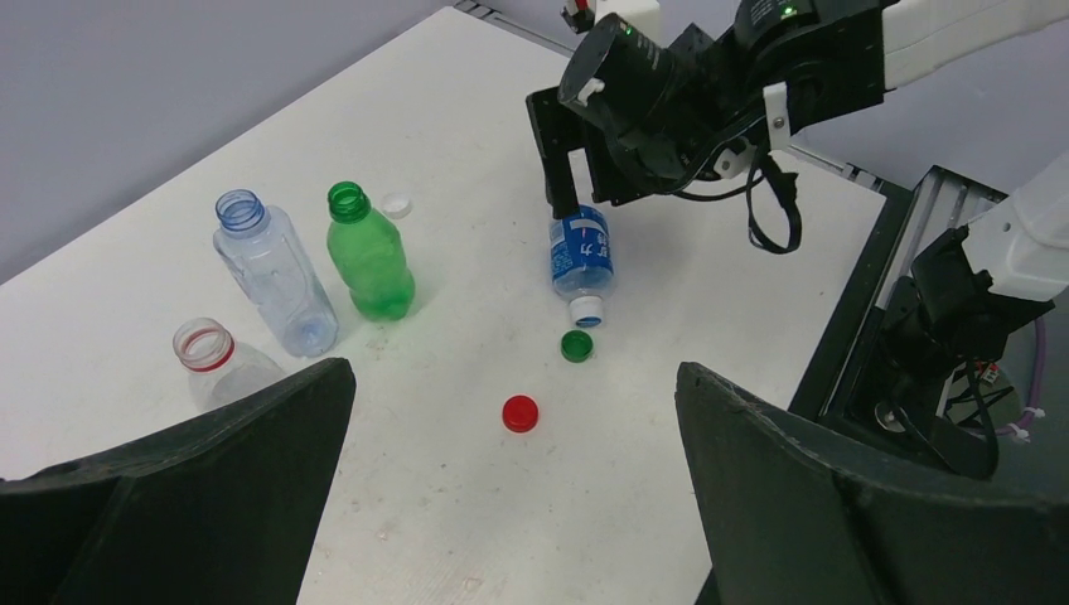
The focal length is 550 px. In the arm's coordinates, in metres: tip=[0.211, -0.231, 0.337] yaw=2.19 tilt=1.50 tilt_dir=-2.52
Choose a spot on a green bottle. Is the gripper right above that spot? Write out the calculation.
Green bottle: pixel (366, 248)
Going straight down, the gripper lands at: (503, 576)
Offset right in the image ≈ -0.124 m
Offset up in the image ≈ 0.227 m
Image right, in the arm's axes = (cos(yaw), sin(yaw)) = (cos(2.19), sin(2.19)) = (-0.580, 0.814)
Image up, in the arm's axes = (-sin(yaw), cos(yaw)) = (-0.814, -0.580)
Move = offset right · image right + offset up · image up = -0.124 · (-0.580, 0.814) + 0.227 · (-0.814, -0.580) = (-0.113, -0.233) m
Target = tip + move = (0.211, -0.231) + (-0.113, -0.233) = (0.098, -0.464) m
Length of the move = √((-0.113)² + (-0.233)²) = 0.259 m
Lined up (within 0.02 m)? 0.259 ≥ 0.02, so no
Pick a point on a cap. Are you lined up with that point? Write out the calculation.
Cap: pixel (521, 409)
Going straight down, the gripper lands at: (503, 576)
Offset right in the image ≈ 0.010 m
Offset up in the image ≈ 0.135 m
Image right, in the arm's axes = (cos(yaw), sin(yaw)) = (cos(2.19), sin(2.19)) = (-0.580, 0.814)
Image up, in the arm's axes = (-sin(yaw), cos(yaw)) = (-0.814, -0.580)
Move = offset right · image right + offset up · image up = 0.010 · (-0.580, 0.814) + 0.135 · (-0.814, -0.580) = (-0.116, -0.070) m
Target = tip + move = (0.211, -0.231) + (-0.116, -0.070) = (0.095, -0.301) m
Length of the move = √((-0.116)² + (-0.070)²) = 0.135 m
Lined up (within 0.02 m)? 0.135 ≥ 0.02, so no
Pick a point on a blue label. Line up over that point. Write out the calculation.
Blue label: pixel (580, 232)
Going straight down, the gripper lands at: (503, 576)
Offset right in the image ≈ 0.061 m
Offset up in the image ≈ 0.296 m
Image right, in the arm's axes = (cos(yaw), sin(yaw)) = (cos(2.19), sin(2.19)) = (-0.580, 0.814)
Image up, in the arm's axes = (-sin(yaw), cos(yaw)) = (-0.814, -0.580)
Move = offset right · image right + offset up · image up = 0.061 · (-0.580, 0.814) + 0.296 · (-0.814, -0.580) = (-0.276, -0.122) m
Target = tip + move = (0.211, -0.231) + (-0.276, -0.122) = (-0.065, -0.353) m
Length of the move = √((-0.276)² + (-0.122)²) = 0.302 m
Already lined up (within 0.02 m)? 0.302 ≥ 0.02, so no
